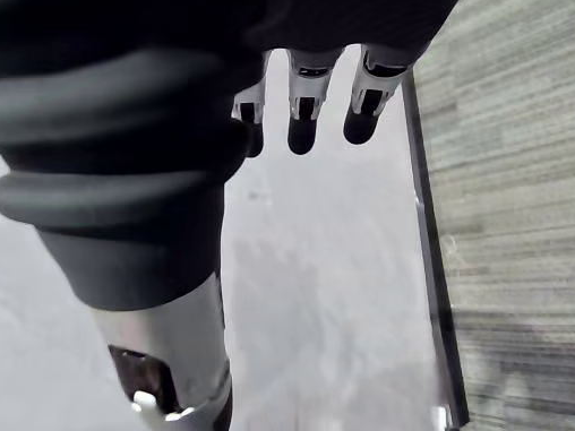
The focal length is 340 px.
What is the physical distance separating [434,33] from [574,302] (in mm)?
596

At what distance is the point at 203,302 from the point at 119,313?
0.048 ft

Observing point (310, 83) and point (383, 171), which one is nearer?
point (310, 83)

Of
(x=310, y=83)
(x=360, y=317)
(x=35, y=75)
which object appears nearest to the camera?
(x=35, y=75)

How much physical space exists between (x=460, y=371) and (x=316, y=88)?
606 mm

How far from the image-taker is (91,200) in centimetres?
4.5

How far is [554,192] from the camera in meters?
0.561

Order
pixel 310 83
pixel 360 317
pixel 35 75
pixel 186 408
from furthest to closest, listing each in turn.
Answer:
pixel 360 317 → pixel 310 83 → pixel 186 408 → pixel 35 75

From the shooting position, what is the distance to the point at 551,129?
0.577 metres

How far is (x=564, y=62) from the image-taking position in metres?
0.581

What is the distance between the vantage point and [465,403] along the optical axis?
22.66 inches

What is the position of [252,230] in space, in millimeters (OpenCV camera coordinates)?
(-29, 12, 285)

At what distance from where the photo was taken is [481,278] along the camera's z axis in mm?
598

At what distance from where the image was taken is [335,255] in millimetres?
382

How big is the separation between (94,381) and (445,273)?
59.2 cm

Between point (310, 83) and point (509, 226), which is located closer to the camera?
point (310, 83)

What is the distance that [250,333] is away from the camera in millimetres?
264

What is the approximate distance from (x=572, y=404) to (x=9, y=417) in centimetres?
65.2

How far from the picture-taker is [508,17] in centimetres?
64.1

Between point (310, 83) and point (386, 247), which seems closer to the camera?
point (310, 83)

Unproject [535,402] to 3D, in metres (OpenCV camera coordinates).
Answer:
(0.356, 0.270, 0.527)

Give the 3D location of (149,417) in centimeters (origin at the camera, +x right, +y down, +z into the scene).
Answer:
(-3.0, 4.5, 7.3)
